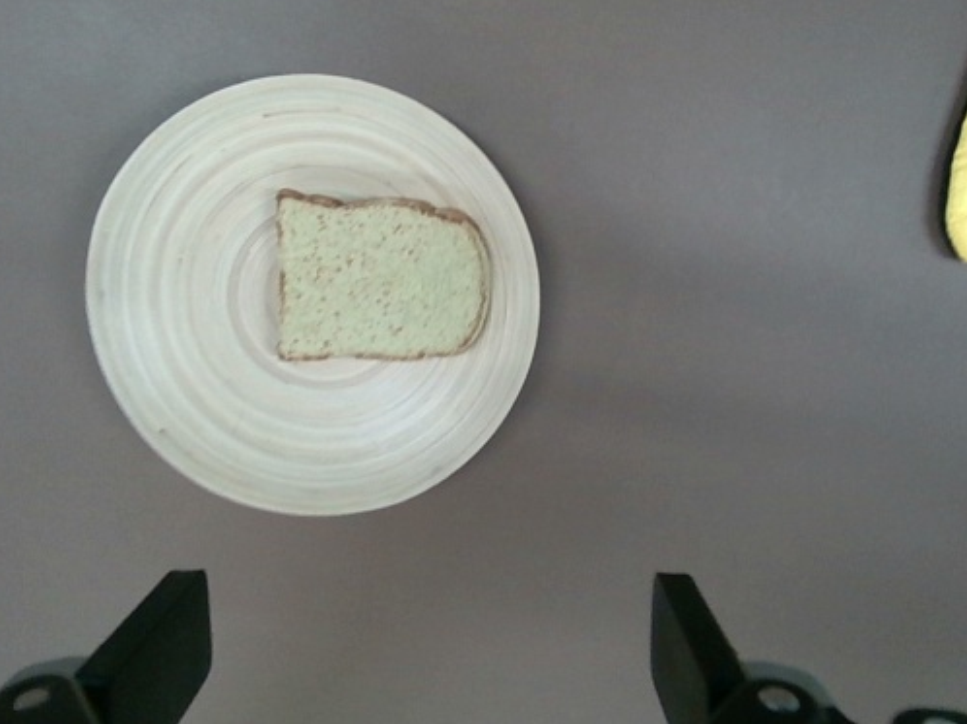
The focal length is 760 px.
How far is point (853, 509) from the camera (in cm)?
62.3
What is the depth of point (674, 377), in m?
0.585
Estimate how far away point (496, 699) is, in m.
0.638
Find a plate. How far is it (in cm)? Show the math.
Location: (331, 435)
Opposite edges: (86, 295), (538, 295)
Apparent span = 538 - 86 = 452 px
Actual span ≈ 30.4 cm
Distance from the camera = focal length * actual span / apparent span = 760 * 30.4 / 452 = 51.1 cm
